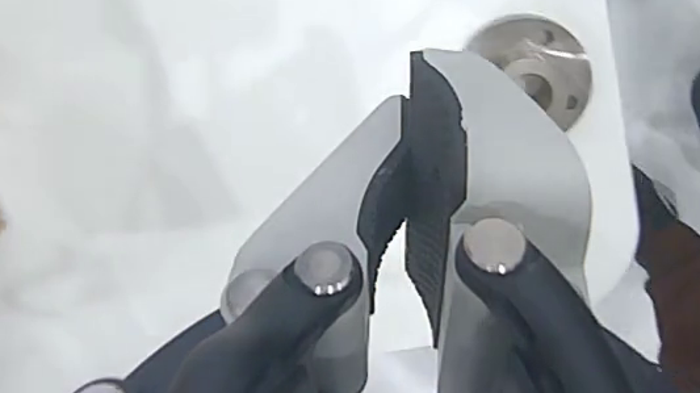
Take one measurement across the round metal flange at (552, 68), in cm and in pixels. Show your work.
Actual span ≈ 4.9 cm
Edge pixels: (495, 21), (588, 99)
Apparent span = √((588 - 495)² + (99 - 21)²) = 121 px
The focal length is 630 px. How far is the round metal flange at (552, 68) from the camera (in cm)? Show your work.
Depth = focal length · actual span / apparent span = 630 · 4.9 / 121 = 25.5 cm
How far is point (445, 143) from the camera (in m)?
0.111
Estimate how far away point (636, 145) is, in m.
0.903
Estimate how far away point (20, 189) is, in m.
0.293
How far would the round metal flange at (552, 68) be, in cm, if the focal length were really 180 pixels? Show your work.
Depth = focal length · actual span / apparent span = 180 · 4.9 / 121 = 7.3 cm
